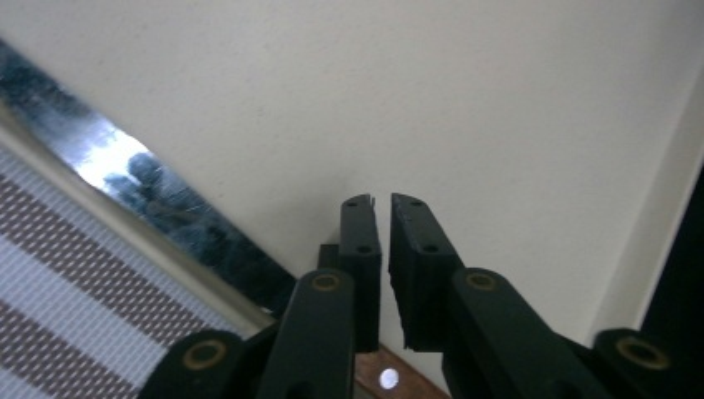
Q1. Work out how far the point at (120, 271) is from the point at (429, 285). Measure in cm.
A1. 8.6cm

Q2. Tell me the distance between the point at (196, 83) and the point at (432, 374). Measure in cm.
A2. 12.2cm

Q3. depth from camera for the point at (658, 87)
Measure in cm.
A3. 20.1cm

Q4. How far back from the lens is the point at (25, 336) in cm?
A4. 9.2cm

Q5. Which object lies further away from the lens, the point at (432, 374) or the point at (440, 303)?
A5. the point at (432, 374)

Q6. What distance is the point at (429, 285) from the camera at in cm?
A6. 6.9cm

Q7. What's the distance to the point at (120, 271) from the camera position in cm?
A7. 10.0cm

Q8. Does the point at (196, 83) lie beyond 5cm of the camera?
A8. yes

